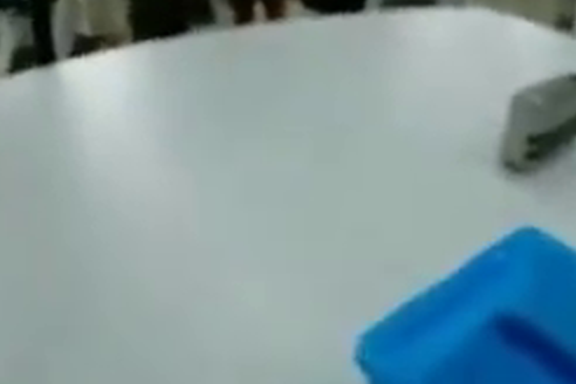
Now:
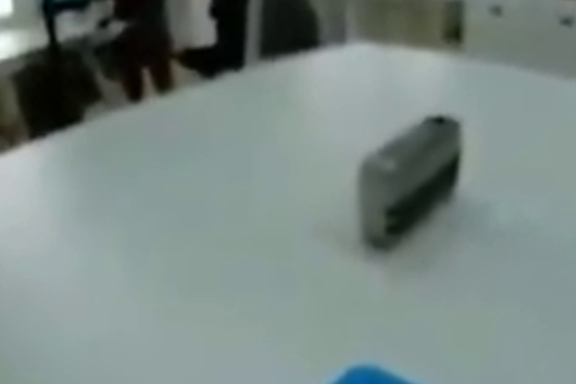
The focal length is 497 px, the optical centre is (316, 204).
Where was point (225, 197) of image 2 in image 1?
[376, 109]
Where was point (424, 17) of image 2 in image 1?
[539, 1]
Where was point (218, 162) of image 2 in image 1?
[365, 81]
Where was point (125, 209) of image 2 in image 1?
[280, 102]
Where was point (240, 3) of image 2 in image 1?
out of view
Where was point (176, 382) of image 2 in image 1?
[342, 241]
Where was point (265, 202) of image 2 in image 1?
[413, 119]
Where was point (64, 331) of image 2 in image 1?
[228, 187]
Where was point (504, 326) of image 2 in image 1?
out of view
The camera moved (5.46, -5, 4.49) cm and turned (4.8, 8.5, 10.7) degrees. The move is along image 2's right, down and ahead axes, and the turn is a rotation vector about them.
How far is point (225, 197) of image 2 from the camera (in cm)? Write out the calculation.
Same point in image 1: (376, 109)
Lens distortion: small
With the camera's turn undone = (376, 109) rotated by (-4.8, -8.5, -10.7) degrees = (288, 149)
Parallax in x = 288 - 225 = 63 px
Pixels from centre = 288 - 316 = -28 px
Depth = (focal length * move right - pixels from centre * move ahead) / parallax = (497 * 5.46 - (-28) * 4.49) / 63 = (2713.62 - (-125.72)) / 63 = 2839.34 / 63 = 45.1 cm
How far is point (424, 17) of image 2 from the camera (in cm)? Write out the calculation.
Same point in image 1: (539, 1)
Lens distortion: too large to triangulate
Estimated depth ~ 346.5 cm
